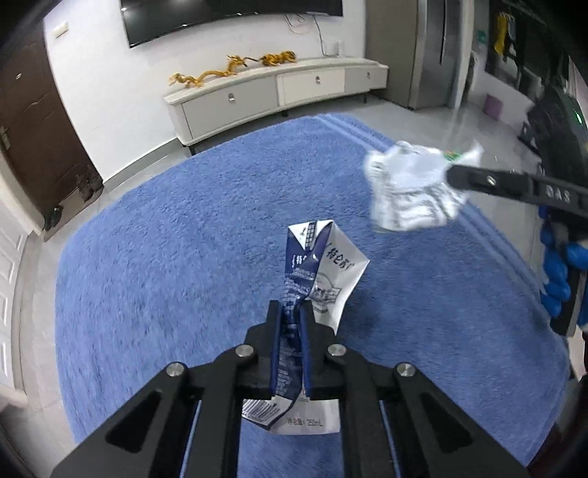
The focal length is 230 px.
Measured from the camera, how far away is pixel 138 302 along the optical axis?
18.8cm

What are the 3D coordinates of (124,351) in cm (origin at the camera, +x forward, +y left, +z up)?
(15.8, 16.1, -10.0)

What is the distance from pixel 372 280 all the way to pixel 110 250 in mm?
312

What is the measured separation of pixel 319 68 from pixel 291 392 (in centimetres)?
169.7

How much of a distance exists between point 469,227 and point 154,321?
361mm

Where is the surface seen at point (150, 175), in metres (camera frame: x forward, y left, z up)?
(1.169, 0.883, 0.452)

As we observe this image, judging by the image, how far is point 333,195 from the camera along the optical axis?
249mm

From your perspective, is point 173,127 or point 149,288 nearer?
point 149,288

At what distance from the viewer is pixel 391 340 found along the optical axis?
15.7 cm

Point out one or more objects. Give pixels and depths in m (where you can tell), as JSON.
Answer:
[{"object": "blue rug", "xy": [183, 239], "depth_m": 0.229}, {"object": "dark television", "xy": [226, 6]}, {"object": "long low cabinet", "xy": [276, 92], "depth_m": 1.165}]

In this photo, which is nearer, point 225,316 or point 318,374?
point 318,374

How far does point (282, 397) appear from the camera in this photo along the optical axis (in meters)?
0.105

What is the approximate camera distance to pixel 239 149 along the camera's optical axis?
320 millimetres

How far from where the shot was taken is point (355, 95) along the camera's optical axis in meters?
1.767

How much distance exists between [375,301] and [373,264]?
0.035 metres

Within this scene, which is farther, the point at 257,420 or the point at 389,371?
the point at 257,420

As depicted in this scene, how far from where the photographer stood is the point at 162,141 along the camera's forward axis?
1.195 meters

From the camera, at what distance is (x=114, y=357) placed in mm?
153
